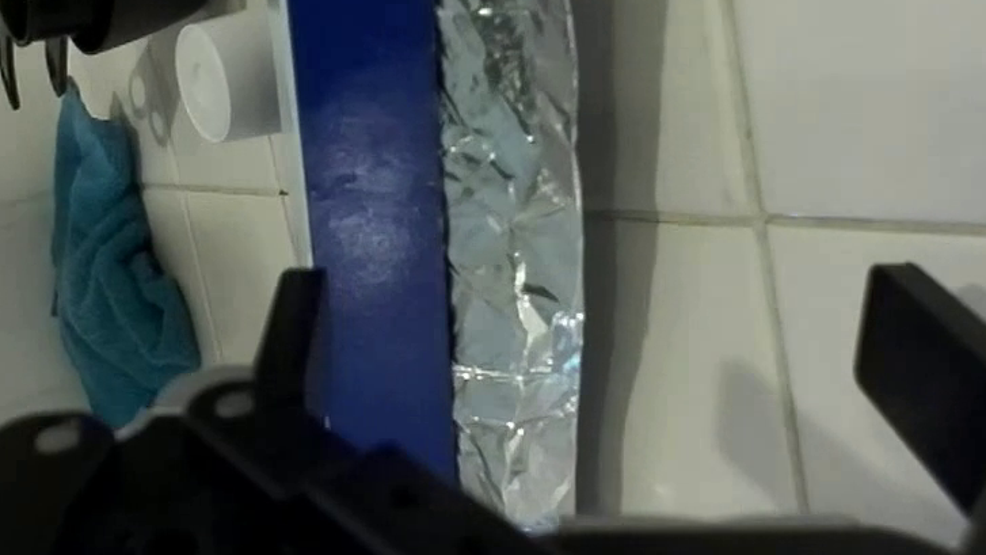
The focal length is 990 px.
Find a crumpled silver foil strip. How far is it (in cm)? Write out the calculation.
Location: (506, 141)
Edge pixels: (441, 105), (576, 98)
Size in the image = √((576 − 441)² + (105 − 98)²) = 135 px
Actual size ≈ 3.0 cm
Distance = focal length × actual size ÷ size in the image = 990 × 3.0 ÷ 135 = 22.0 cm
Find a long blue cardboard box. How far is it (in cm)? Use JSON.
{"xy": [365, 19], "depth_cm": 21.1}
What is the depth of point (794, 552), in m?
0.092
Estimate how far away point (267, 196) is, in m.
0.409
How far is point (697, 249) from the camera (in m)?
0.222
